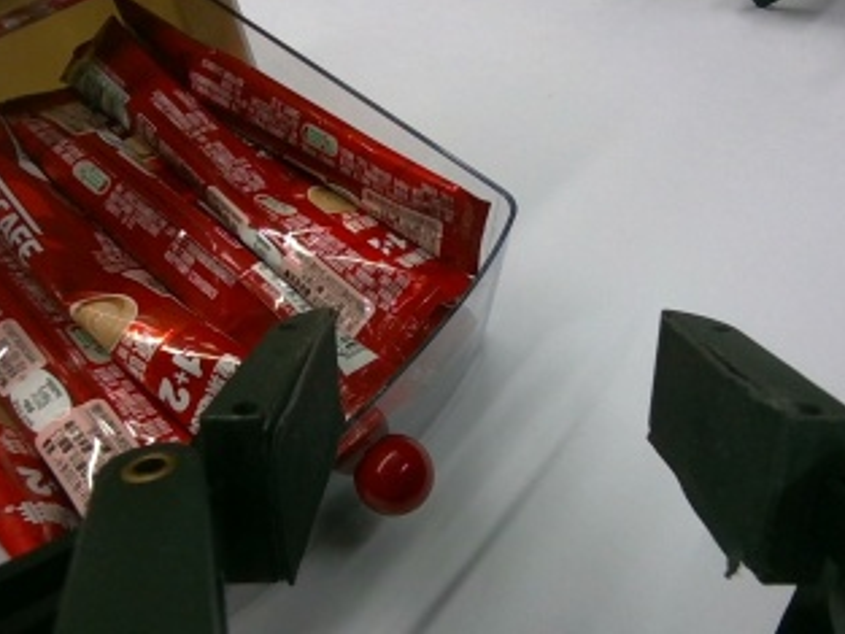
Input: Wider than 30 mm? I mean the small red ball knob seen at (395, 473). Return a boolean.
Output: false
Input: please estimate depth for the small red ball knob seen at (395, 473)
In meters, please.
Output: 0.123
